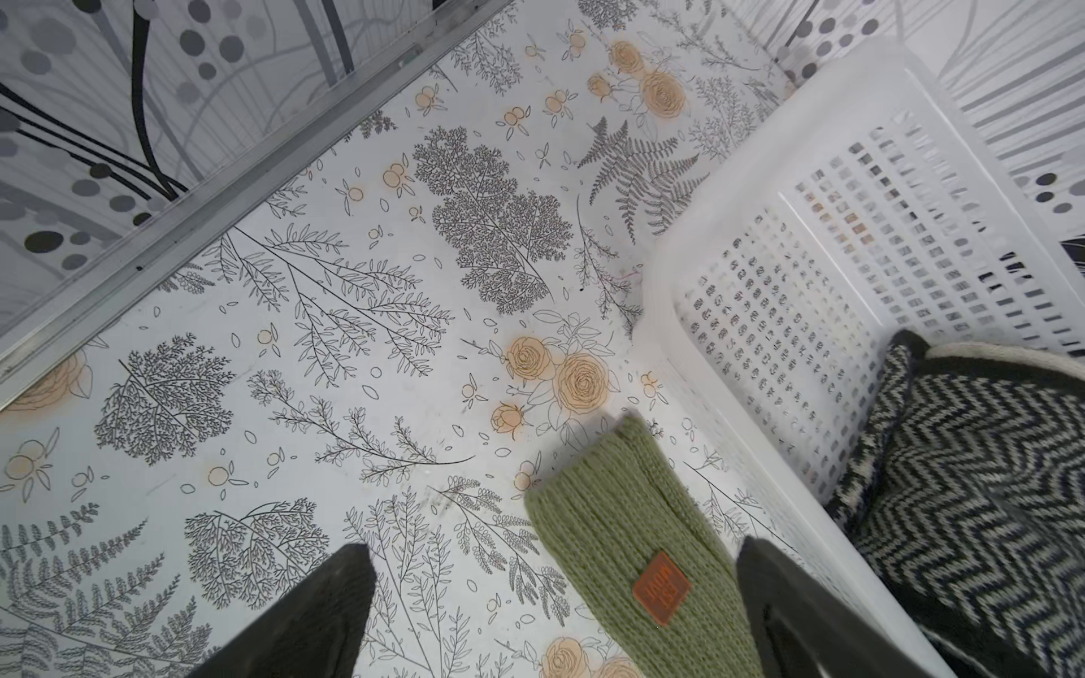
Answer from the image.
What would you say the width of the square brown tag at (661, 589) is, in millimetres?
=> ~32 millimetres
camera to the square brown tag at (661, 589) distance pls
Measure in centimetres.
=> ~24.8 centimetres
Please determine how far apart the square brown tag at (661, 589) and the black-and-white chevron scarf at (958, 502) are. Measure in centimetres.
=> ~18.8 centimetres
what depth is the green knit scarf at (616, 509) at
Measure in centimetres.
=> ~24.9 centimetres
